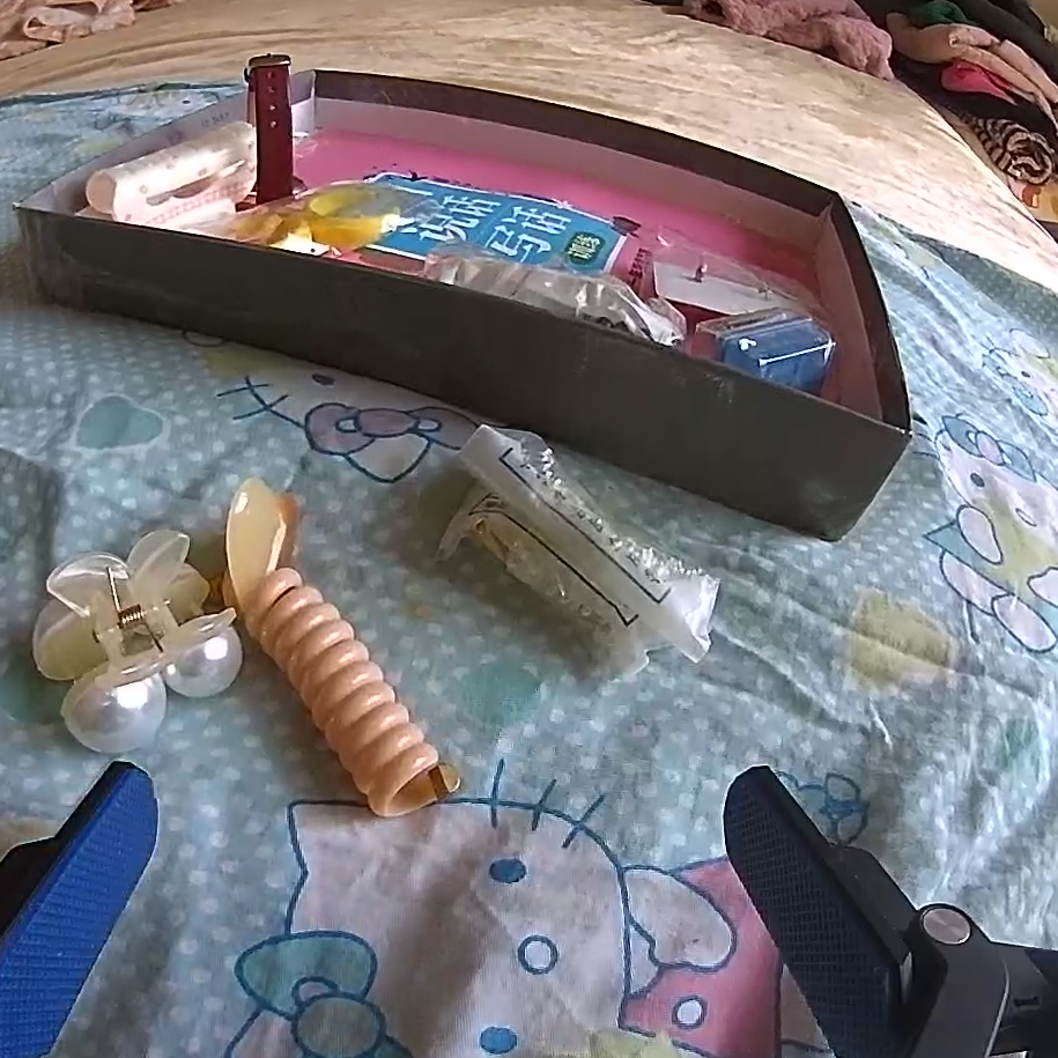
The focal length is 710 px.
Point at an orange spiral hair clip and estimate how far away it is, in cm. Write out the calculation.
Pixel: (330, 674)
Opposite edges: (232, 500), (411, 812)
Span in pixels = √((411 - 232)² + (812 - 500)²) = 360 px
Real span ≈ 7.6 cm
Distance from the camera = focal length · real span / span in pixels = 710 · 7.6 / 360 = 15.0 cm
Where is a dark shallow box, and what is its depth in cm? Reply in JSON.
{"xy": [446, 339], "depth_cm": 18.0}
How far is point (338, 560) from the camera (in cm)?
16.7
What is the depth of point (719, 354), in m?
0.178
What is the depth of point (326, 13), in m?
0.651
